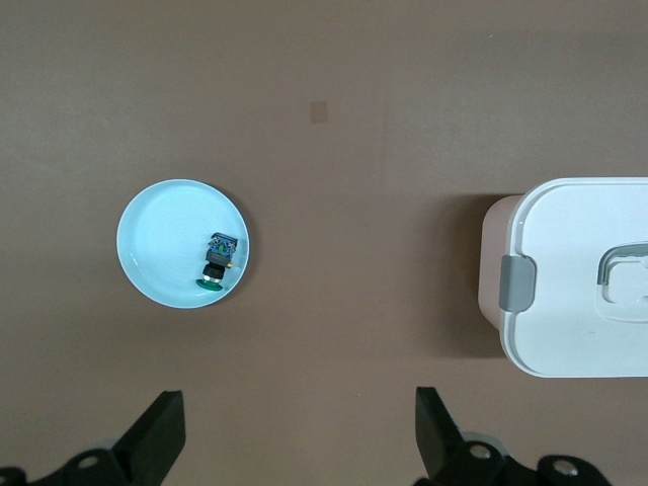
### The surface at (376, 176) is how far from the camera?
The picture puts the surface at (376, 176) at a depth of 570 mm.

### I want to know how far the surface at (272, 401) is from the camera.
The distance between the camera and the surface at (272, 401) comes out to 616 mm.

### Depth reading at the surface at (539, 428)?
The surface at (539, 428) is at a depth of 644 mm.

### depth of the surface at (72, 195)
Seen from the camera, the surface at (72, 195) lies at a depth of 555 mm.

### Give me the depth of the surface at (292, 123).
The surface at (292, 123) lies at roughly 553 mm from the camera.

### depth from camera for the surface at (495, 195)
The range from the camera to the surface at (495, 195) is 582 mm.

